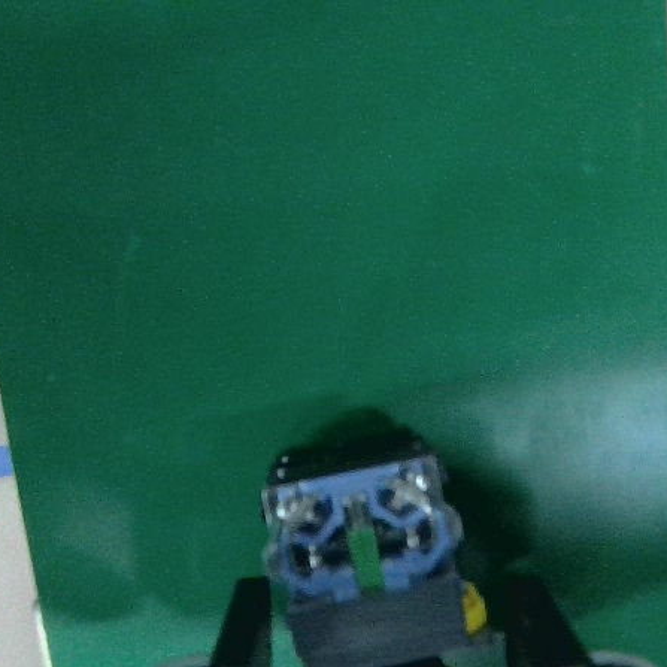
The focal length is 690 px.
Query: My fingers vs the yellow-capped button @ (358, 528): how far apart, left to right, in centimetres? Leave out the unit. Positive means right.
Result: -0.9
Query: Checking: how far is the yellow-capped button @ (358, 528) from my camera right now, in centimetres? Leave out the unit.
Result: 13.0
